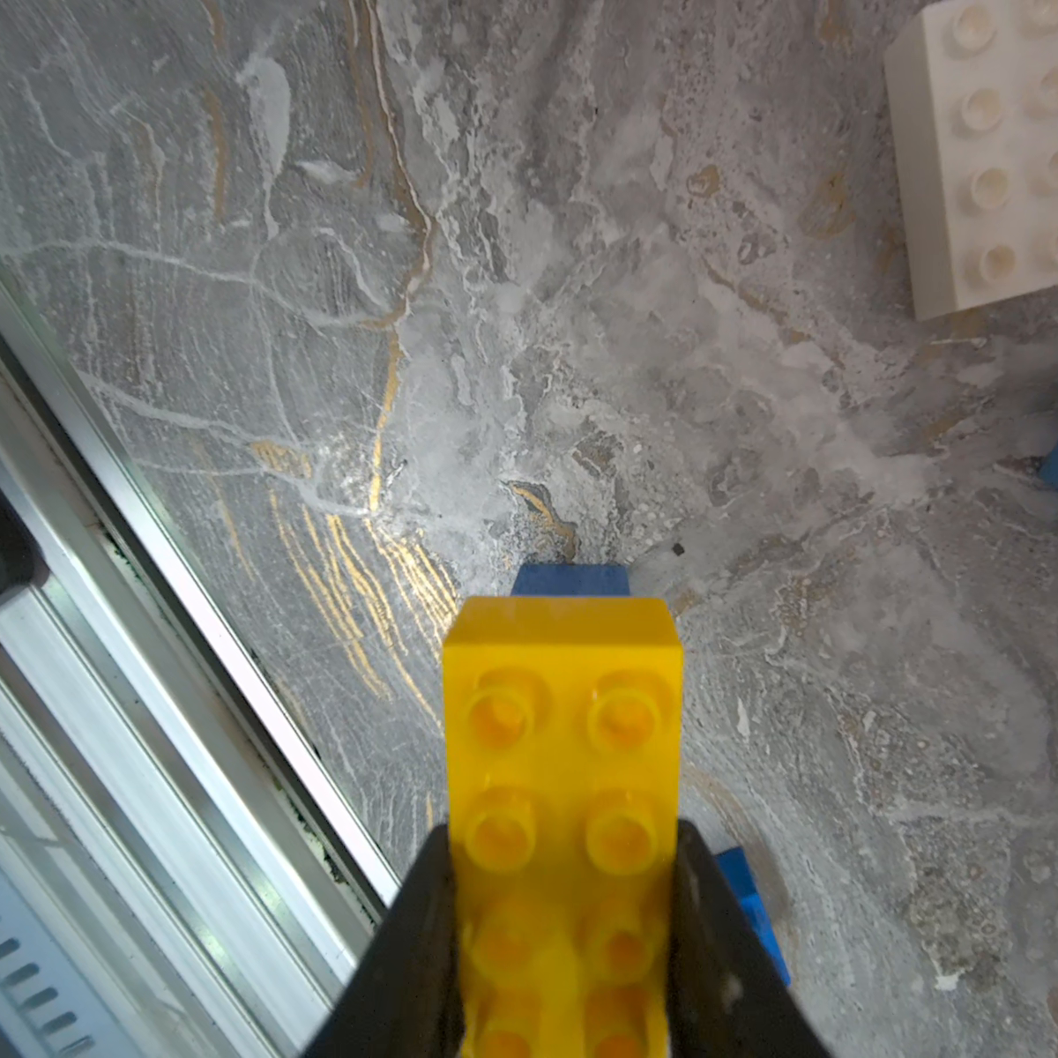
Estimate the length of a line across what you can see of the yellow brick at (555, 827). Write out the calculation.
True span ≈ 3.0 cm
Edge pixels: (450, 827), (674, 827)
Apparent span = 674 − 450 = 224 px
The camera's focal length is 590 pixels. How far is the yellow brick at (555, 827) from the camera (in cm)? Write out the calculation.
Depth = focal length × true span ÷ apparent span = 590 × 3.0 ÷ 224 = 7.9 cm
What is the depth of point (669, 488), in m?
0.174
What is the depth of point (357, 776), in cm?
19.3
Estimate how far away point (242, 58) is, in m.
0.159
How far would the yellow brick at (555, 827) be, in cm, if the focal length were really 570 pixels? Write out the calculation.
Depth = focal length × true span ÷ apparent span = 570 × 3.0 ÷ 224 = 7.6 cm
